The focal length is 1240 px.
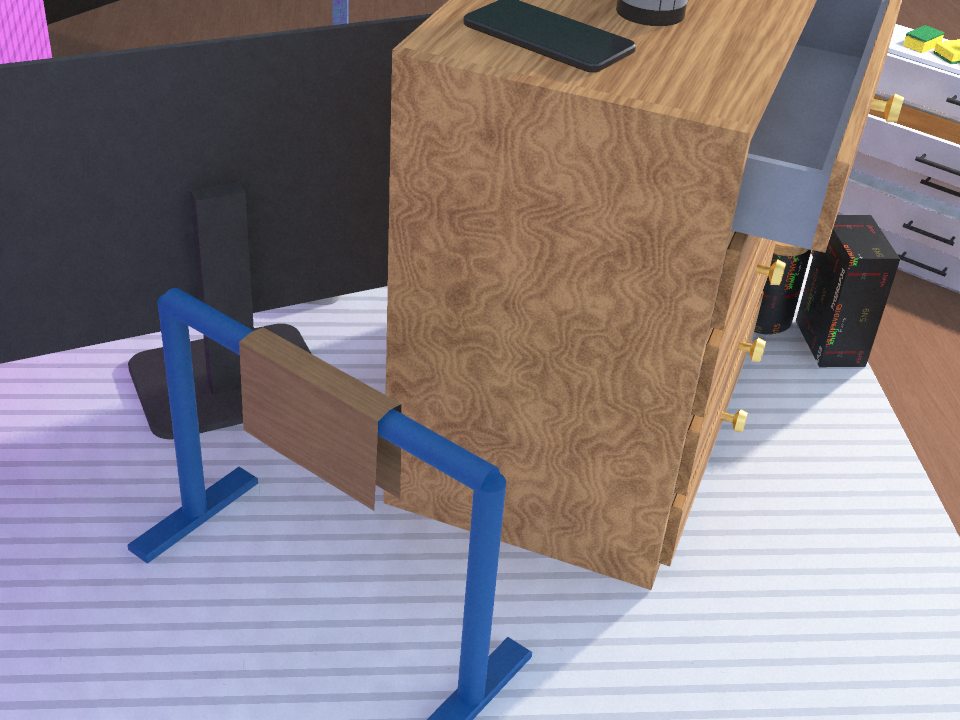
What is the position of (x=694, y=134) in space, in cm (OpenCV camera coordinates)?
(17.3, -18.1, 99.5)

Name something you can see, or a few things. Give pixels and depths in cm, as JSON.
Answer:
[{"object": "monitor", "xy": [193, 192], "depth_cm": 134.5}, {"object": "box", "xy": [847, 292], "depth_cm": 155.9}]

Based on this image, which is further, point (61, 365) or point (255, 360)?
point (61, 365)

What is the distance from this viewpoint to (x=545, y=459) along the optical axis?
1.254 m

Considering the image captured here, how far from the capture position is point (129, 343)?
1581mm

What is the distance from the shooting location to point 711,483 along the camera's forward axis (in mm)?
1441

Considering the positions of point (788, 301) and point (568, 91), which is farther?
point (788, 301)

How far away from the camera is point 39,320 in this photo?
136.8 centimetres

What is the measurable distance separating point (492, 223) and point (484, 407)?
0.214m

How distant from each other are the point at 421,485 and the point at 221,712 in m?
0.324

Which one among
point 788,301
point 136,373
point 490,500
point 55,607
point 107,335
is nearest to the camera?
point 490,500

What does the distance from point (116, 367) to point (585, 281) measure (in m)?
0.699

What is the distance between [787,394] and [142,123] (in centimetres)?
85.2

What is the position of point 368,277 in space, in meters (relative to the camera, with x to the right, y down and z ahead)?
(-0.137, -0.102, 1.525)

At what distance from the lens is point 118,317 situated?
140.8cm

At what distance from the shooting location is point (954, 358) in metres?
2.976

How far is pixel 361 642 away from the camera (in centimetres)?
122.6

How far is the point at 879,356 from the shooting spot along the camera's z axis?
2964 millimetres
